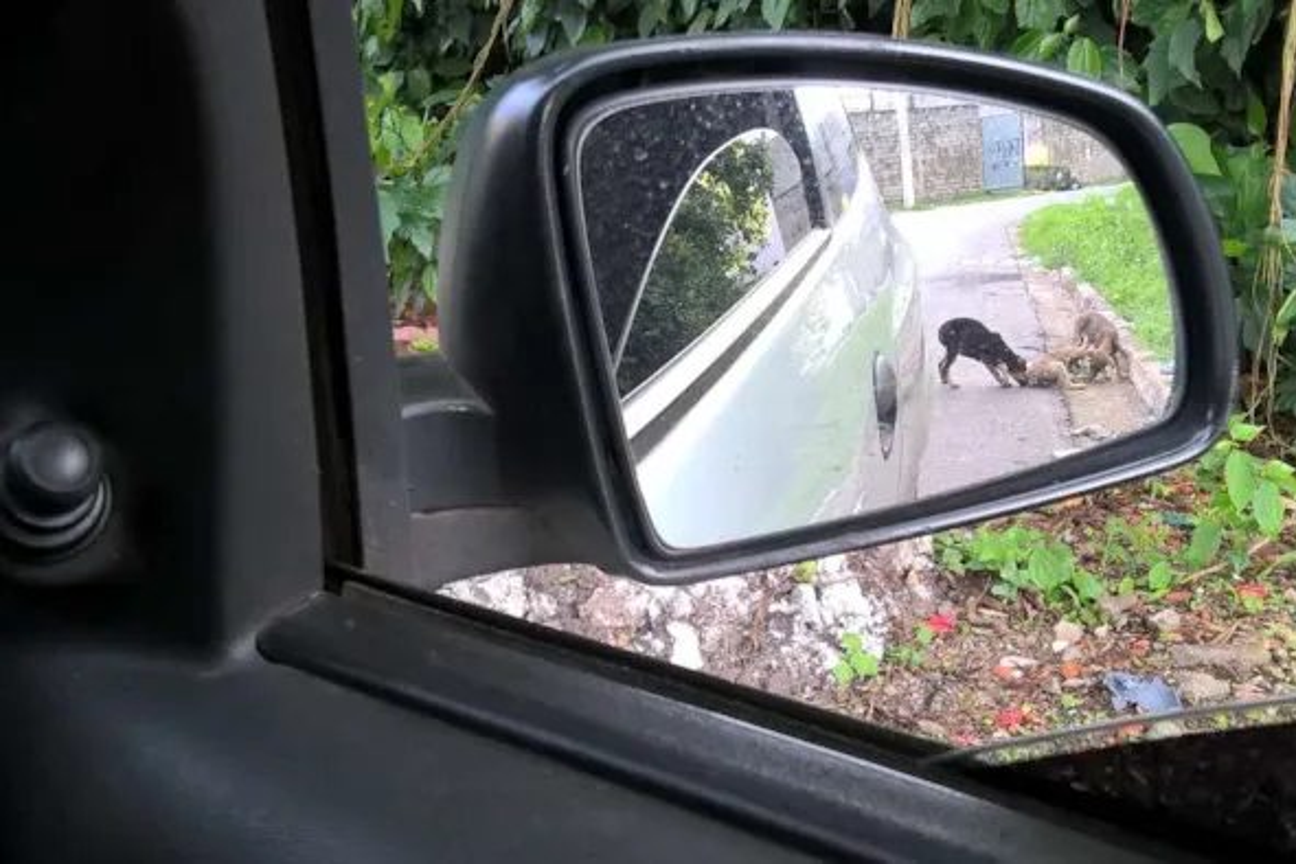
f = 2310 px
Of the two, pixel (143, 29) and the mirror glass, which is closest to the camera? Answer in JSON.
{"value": "pixel (143, 29)"}
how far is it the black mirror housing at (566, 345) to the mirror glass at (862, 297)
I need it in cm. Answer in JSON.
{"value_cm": 16.4}
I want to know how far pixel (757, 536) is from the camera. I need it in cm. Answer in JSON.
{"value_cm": 69.0}
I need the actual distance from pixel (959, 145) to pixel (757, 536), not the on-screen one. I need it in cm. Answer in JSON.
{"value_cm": 14.7}
